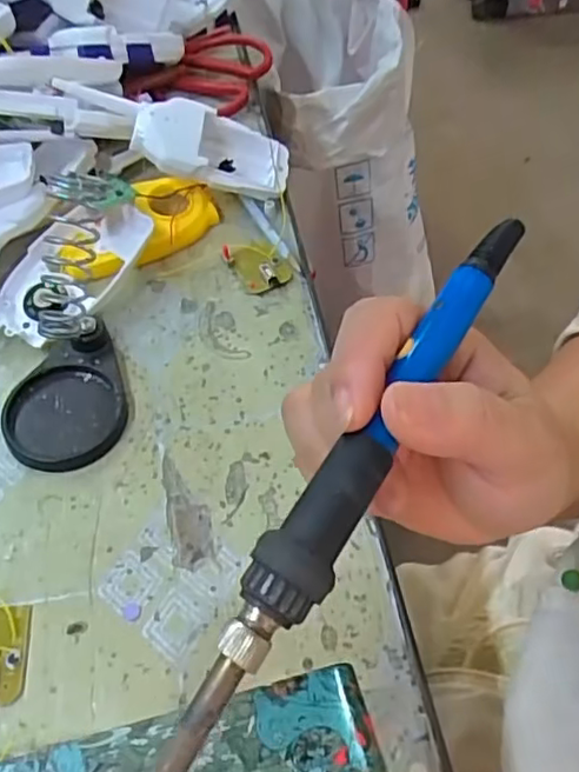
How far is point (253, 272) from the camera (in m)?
0.45
